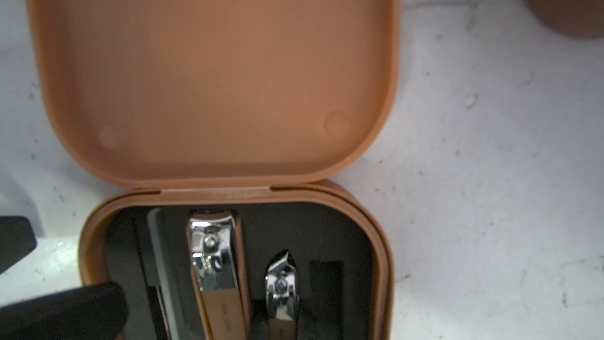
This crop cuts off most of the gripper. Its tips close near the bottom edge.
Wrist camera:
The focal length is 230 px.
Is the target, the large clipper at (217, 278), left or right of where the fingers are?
Left.

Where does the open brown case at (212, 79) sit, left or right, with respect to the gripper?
Left.

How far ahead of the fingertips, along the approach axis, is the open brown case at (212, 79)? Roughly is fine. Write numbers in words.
Twenty millimetres.

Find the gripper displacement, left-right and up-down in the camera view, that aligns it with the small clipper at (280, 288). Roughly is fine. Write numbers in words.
Left one millimetre, up twenty-two millimetres.

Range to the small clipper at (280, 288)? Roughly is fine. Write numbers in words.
Eighty-four millimetres.

